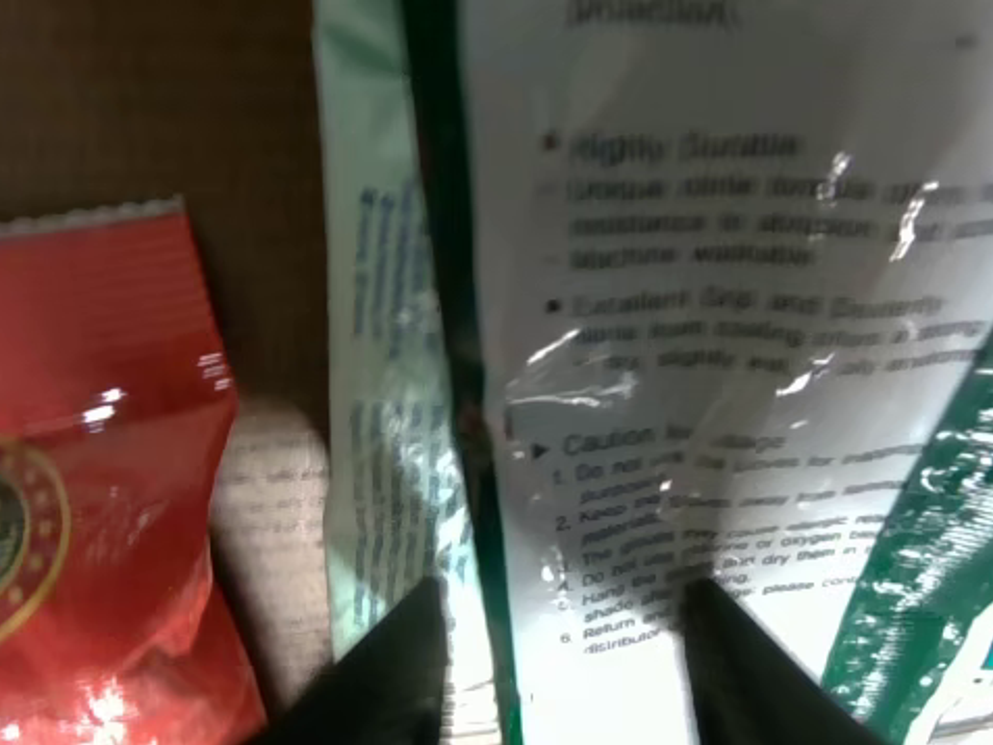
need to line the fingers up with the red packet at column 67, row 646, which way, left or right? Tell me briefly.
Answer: My answer: left.
